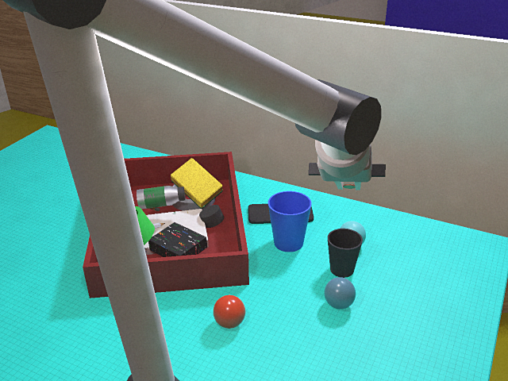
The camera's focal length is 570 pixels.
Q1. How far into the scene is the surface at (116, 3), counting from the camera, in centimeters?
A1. approximately 41.3cm

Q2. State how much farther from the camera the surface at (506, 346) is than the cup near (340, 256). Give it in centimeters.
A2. approximately 89.6cm

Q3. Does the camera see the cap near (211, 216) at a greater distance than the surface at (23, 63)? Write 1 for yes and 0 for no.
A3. 0

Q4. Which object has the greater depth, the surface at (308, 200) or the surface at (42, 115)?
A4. the surface at (42, 115)

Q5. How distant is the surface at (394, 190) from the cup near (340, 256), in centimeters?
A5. approximately 54.4cm

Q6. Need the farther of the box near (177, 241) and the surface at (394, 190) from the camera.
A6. the surface at (394, 190)

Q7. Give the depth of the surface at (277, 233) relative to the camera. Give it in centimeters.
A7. approximately 114.6cm

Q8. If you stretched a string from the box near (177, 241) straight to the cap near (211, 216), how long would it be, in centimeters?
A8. approximately 11.8cm

